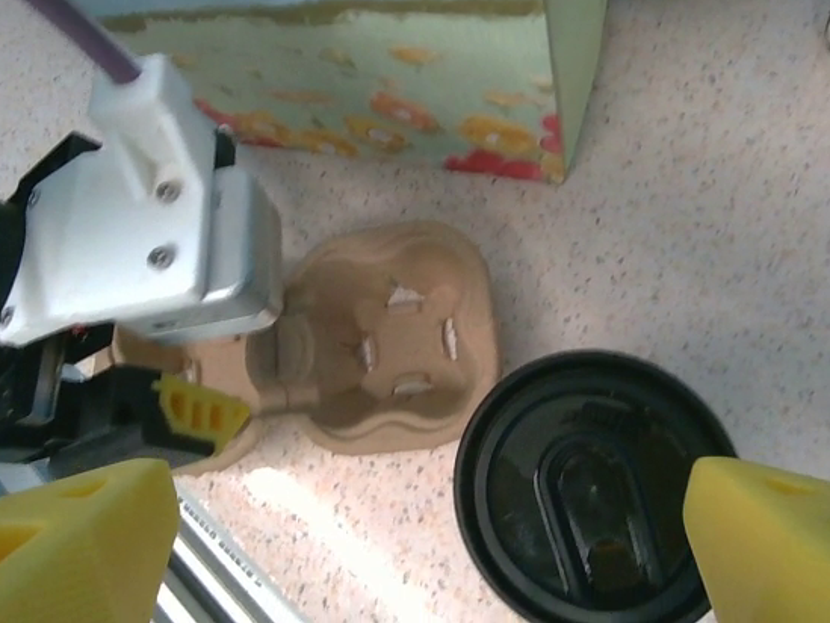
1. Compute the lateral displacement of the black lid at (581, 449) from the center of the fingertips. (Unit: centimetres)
My estimate is 4.7 centimetres to the right.
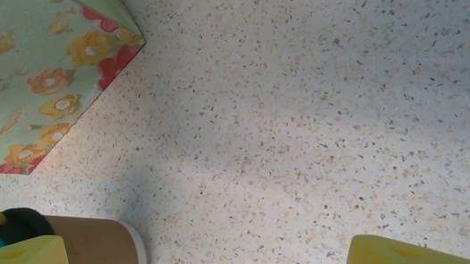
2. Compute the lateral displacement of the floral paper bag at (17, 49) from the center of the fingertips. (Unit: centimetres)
My estimate is 14.1 centimetres to the left.
